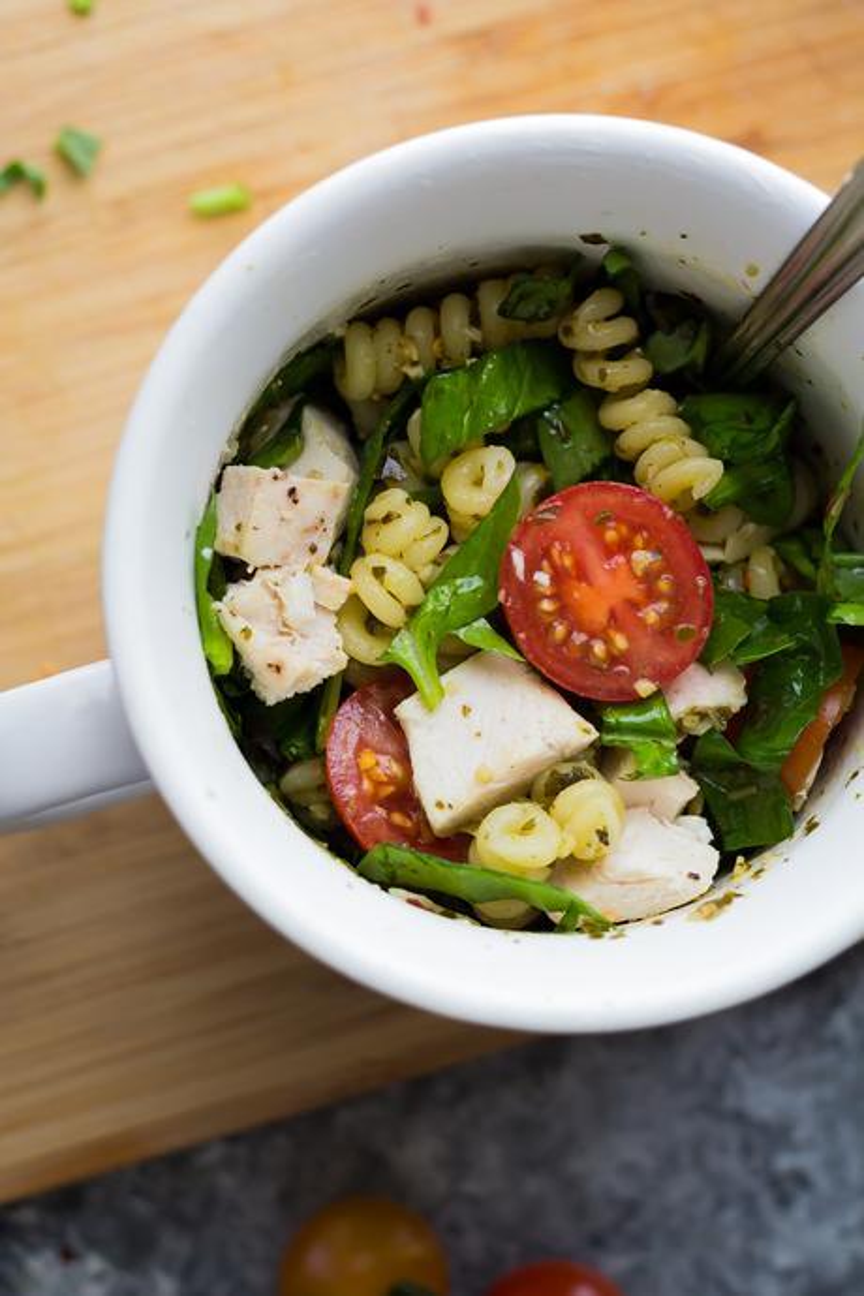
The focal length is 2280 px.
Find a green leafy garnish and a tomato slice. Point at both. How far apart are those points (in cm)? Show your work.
Green leafy garnish: at (472, 883), depth ~ 26.2 cm
Tomato slice: at (607, 590), depth ~ 27.0 cm
Difference across the image ~ 3.8 cm
Depth difference = 27.0 - 26.2 = 0.8 cm
Total distance = sqrt(difference across the image**2 + depth difference**2) = sqrt(3.8**2 + 0.8**2) = 3.9 cm
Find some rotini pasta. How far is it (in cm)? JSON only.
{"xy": [427, 340], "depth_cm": 27.3}
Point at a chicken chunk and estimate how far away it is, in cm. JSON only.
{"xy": [487, 739], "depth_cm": 26.9}
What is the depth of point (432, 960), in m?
0.24
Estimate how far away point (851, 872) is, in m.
0.25
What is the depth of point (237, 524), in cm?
26.1
